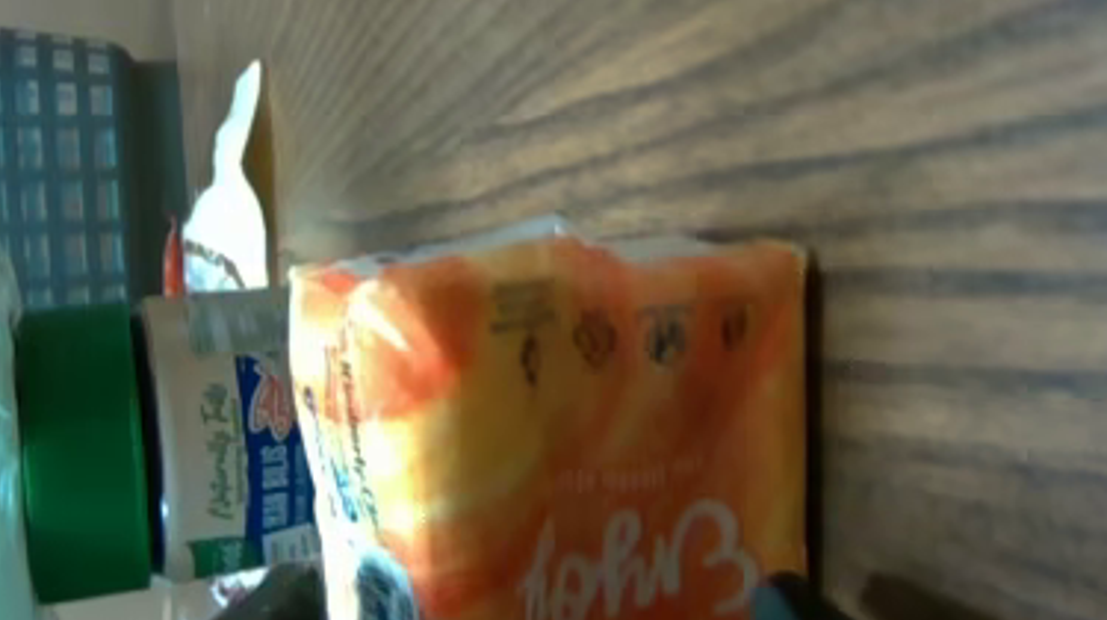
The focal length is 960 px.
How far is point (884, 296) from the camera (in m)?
0.10
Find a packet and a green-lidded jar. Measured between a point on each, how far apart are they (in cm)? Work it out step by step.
Packet: at (550, 382), depth ≈ 8.1 cm
Green-lidded jar: at (157, 429), depth ≈ 19.6 cm
Gap across the image ≈ 8.4 cm
Depth gap = 19.6 - 8.1 = 11.5 cm
Distance = sqrt(gap across the image^2 + depth gap^2) = sqrt(8.4^2 + 11.5^2) = 14.2 cm
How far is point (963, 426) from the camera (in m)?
0.09
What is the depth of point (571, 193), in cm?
15.4
